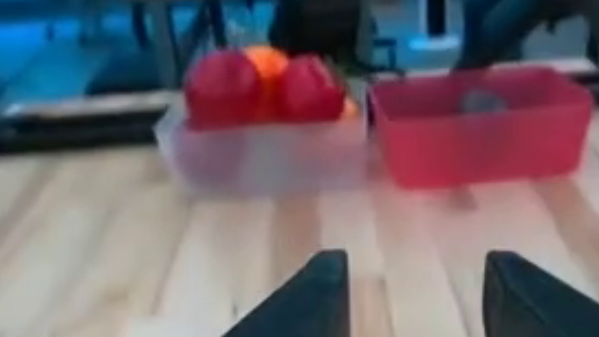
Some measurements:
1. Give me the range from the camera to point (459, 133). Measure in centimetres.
59.4 cm
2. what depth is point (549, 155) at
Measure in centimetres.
60.8 cm
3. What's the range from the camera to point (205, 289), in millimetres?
506 mm
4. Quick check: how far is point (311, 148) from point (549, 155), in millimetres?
207 mm
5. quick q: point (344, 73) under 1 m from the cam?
Yes
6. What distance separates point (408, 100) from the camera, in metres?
0.696 m
